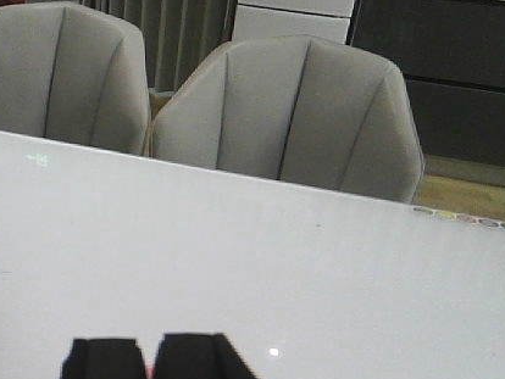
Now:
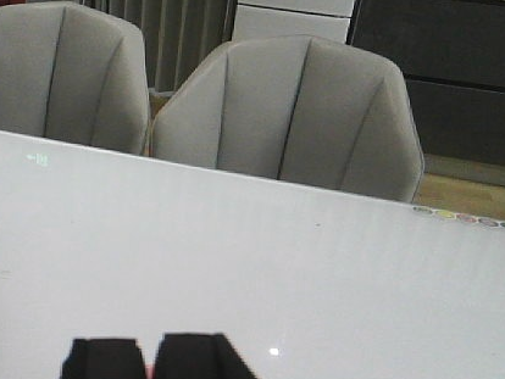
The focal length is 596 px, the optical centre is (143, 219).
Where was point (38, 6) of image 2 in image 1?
[38, 6]
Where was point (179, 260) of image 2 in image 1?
[180, 260]
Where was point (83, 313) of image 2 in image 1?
[84, 314]
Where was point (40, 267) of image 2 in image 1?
[41, 268]
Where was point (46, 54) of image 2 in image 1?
[46, 54]
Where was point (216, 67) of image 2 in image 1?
[216, 67]
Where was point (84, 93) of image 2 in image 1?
[84, 93]
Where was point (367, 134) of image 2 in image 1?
[367, 135]
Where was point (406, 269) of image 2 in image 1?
[406, 270]
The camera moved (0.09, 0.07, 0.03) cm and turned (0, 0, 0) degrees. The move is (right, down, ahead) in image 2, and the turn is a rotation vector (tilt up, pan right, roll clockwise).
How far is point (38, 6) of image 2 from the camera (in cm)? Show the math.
Same point in image 1: (38, 6)
Lens distortion: small
Corrected for the turn = (38, 6) rotated by (0, 0, 0) degrees = (38, 6)
Shift in x = 38 − 38 = 0 px, too small to triangulate
Depth ≈ 122.4 cm
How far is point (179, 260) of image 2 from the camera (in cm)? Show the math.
Same point in image 1: (180, 260)
Lens distortion: small
Corrected for the turn = (180, 260) rotated by (0, 0, 0) degrees = (180, 260)
Shift in x = 180 − 179 = 1 px, too small to triangulate
Depth ≈ 66.1 cm
